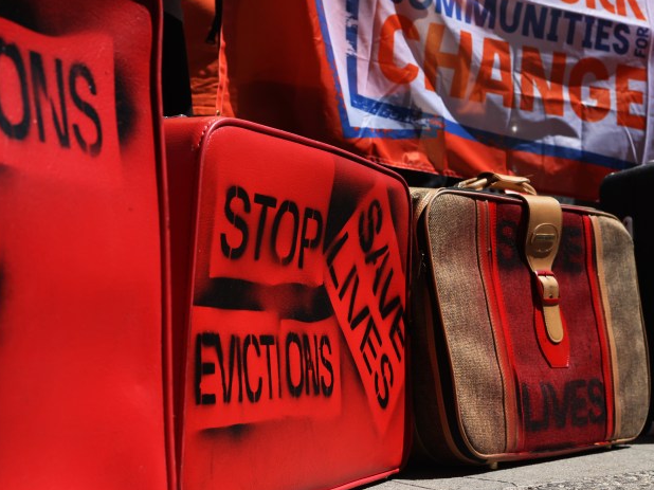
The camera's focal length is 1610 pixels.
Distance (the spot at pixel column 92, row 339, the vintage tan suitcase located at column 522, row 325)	103 cm.
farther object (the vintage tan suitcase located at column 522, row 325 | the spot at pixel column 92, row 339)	The vintage tan suitcase located at column 522, row 325.
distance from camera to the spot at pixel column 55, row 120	167 cm.
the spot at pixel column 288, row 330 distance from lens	208 cm.
